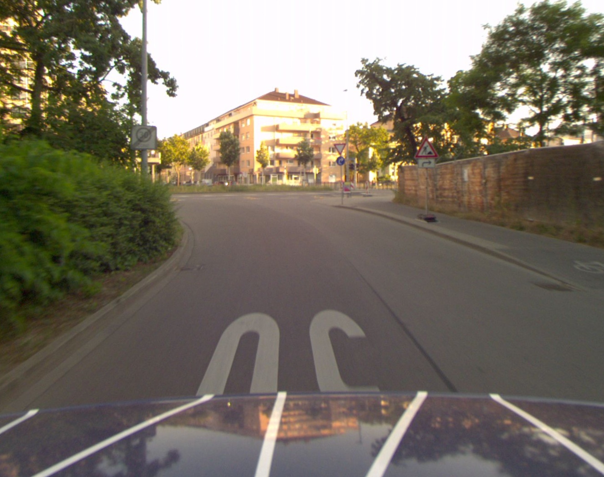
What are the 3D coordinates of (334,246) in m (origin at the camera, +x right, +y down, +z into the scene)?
(0.76, 0.17, 10.44)

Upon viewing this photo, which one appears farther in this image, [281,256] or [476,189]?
[476,189]

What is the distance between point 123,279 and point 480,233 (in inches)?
381

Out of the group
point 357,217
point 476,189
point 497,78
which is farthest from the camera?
point 357,217

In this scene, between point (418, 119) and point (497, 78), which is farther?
point (418, 119)

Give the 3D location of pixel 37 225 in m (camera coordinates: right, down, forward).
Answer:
(-2.70, -0.14, 4.10)

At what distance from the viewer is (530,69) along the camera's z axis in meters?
13.1

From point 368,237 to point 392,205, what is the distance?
11927 mm

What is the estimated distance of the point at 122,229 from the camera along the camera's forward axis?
7.08 m

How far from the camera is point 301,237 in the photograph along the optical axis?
11.9 m

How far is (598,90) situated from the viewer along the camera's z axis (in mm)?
13169

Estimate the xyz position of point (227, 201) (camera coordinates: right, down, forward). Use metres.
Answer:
(-5.17, -2.58, 27.96)

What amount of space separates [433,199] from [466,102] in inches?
247

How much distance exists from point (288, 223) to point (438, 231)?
5286 mm

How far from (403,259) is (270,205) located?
16.5 meters

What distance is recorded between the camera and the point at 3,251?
355cm

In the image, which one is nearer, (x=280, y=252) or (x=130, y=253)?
(x=130, y=253)

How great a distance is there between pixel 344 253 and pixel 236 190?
1273 inches

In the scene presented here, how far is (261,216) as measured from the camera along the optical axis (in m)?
18.3

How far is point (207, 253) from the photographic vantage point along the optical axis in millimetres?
9819

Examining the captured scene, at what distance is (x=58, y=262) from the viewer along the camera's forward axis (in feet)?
14.7

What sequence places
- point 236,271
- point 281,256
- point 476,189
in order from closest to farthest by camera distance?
point 236,271 < point 281,256 < point 476,189

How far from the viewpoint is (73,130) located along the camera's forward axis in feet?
31.6
